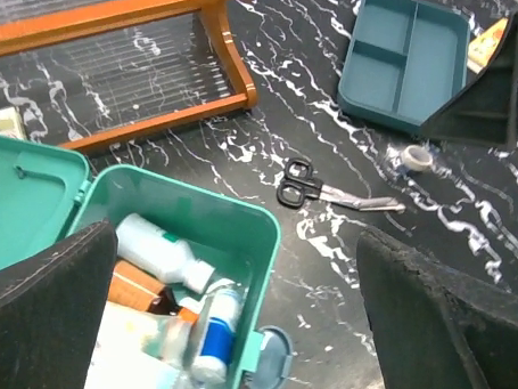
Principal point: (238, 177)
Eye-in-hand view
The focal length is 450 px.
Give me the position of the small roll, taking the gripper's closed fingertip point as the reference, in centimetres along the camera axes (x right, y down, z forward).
(21.2, -3.9, 37.2)
